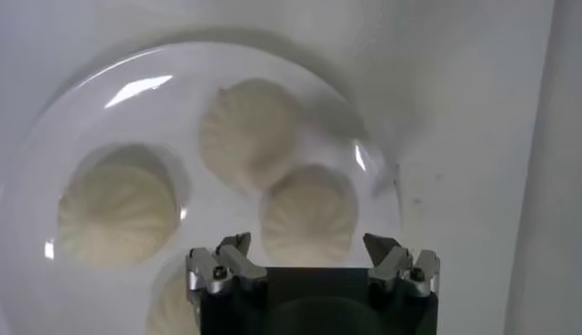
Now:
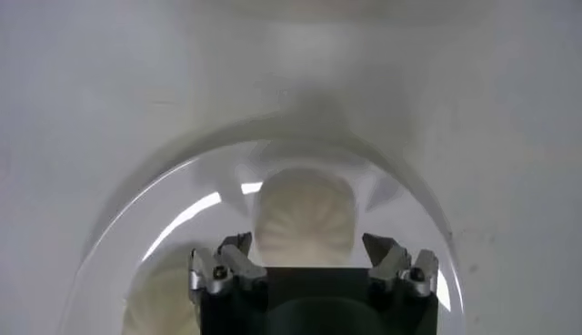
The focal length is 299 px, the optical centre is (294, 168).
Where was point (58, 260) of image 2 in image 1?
out of view
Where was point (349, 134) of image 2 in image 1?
[305, 55]
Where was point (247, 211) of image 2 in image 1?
[194, 120]
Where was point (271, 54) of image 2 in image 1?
out of view
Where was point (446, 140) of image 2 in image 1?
[402, 73]
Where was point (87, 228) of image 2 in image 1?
[28, 121]
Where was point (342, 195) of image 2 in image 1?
[291, 113]
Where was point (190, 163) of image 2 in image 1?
[135, 60]
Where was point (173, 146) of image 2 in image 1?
[122, 47]
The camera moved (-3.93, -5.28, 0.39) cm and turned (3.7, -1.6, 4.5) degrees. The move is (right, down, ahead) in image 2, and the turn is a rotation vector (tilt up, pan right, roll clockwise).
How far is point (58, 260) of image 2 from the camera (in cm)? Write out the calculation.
In image 1: out of view, so can't triangulate
Depth ~ 23.3 cm
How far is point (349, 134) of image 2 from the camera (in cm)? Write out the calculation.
In image 1: (305, 55)
Lens distortion: small
Corrected for the turn = (305, 55) rotated by (-3.7, 1.6, -4.5) degrees = (305, 76)
Parallax in y = 76 - 134 = -58 px
Pixels from centre = 76 - 168 = -92 px
Depth = (focal length * move down - pixels from centre * move ahead) / parallax = (299 * (-5.28) - (-92) * 0.39) / (-58) = (-1578.72 - (-35.88)) / (-58) = -1542.84 / (-58) = 26.6 cm
